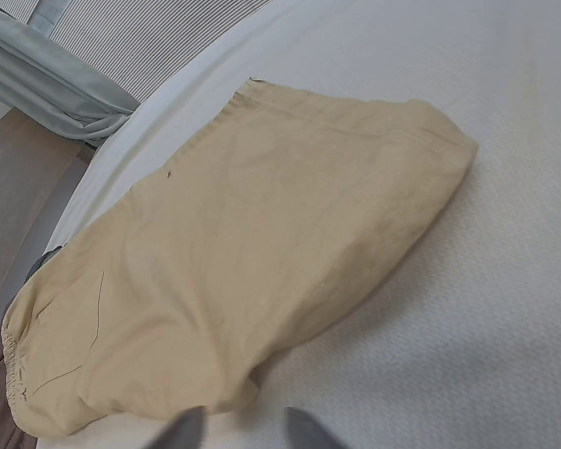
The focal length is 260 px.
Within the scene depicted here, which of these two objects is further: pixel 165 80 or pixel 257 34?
pixel 165 80

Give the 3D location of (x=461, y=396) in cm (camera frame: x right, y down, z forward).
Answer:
(5.8, 4.9, 6.3)

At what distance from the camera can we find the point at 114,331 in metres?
0.14

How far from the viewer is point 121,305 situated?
0.15m

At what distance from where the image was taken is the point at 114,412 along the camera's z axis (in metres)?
0.12

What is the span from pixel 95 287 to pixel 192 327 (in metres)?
0.19

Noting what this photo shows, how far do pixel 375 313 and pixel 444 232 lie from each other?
0.04 meters

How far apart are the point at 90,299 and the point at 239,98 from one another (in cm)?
24.0

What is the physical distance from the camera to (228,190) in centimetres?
15.6

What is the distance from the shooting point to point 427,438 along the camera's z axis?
2.37 inches

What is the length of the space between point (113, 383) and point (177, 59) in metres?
1.26

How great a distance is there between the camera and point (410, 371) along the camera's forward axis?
0.08 meters

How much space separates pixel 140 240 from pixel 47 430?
222 millimetres

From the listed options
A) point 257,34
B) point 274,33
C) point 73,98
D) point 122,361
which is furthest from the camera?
point 73,98

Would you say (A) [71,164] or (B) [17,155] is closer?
(B) [17,155]

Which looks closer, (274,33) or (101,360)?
(101,360)

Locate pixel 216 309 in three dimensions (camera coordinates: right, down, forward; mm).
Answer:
(-27, 36, 107)

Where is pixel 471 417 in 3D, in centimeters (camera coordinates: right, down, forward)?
(6.0, 5.4, 5.8)

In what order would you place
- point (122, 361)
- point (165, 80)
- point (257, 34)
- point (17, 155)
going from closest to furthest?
1. point (122, 361)
2. point (257, 34)
3. point (17, 155)
4. point (165, 80)

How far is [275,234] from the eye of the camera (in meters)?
0.11

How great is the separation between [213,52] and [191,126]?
48.2 centimetres

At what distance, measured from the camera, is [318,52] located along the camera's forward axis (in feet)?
0.84

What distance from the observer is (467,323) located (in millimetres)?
74
